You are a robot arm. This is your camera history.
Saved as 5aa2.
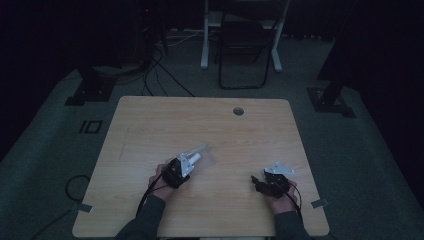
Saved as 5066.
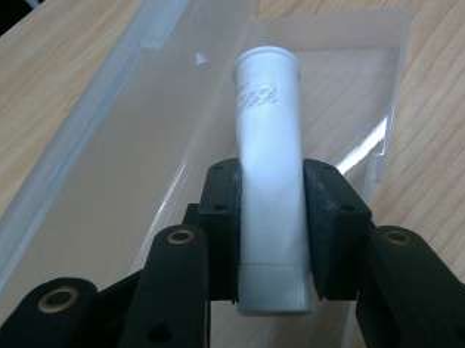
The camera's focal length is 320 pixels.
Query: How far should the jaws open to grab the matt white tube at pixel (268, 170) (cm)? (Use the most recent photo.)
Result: 1.8 centimeters
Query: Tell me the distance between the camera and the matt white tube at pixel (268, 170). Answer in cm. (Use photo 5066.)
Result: 9.5 centimeters
